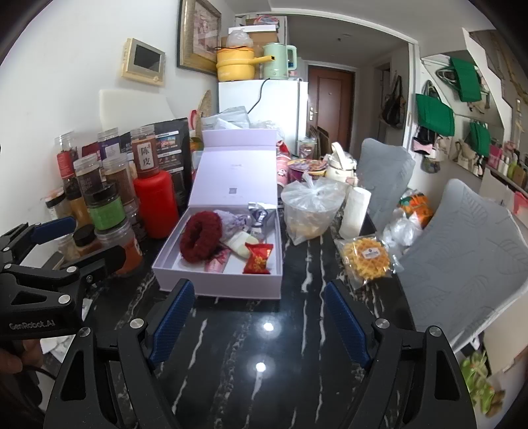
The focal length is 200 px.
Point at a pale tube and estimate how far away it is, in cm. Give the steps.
Pixel: (239, 246)
Endpoints: (234, 251), (246, 232)
Span in pixels = sqrt((246 - 234)^2 + (251 - 232)^2) = 22 px
Physical span ≈ 4.7 cm
Distance from the camera = focal length * physical span / span in pixels = 200 * 4.7 / 22 = 42.7 cm
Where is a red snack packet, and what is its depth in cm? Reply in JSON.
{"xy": [259, 259], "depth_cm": 35.9}
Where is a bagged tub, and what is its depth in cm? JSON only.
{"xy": [310, 211], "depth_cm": 42.1}
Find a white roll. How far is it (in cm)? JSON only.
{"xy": [355, 213], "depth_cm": 42.9}
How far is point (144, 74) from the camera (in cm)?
46.2
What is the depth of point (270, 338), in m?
0.271
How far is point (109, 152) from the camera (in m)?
0.358
